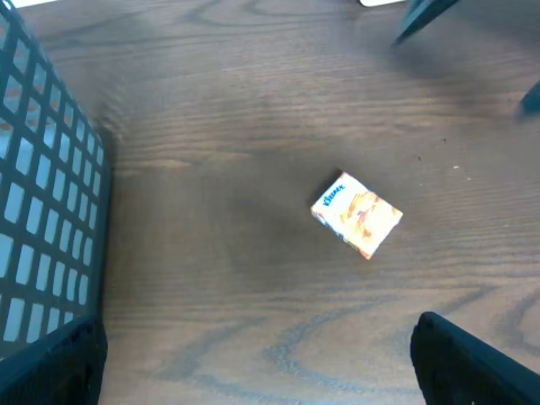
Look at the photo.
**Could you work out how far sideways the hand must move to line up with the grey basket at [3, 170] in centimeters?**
About 16.6 centimetres left, I think.

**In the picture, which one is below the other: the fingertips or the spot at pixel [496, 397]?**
In the picture, the spot at pixel [496, 397] is below the fingertips.

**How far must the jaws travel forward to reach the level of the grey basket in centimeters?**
Roughly 15.1 centimetres.

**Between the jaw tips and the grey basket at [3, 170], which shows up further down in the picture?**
In the picture, the jaw tips appear further down.

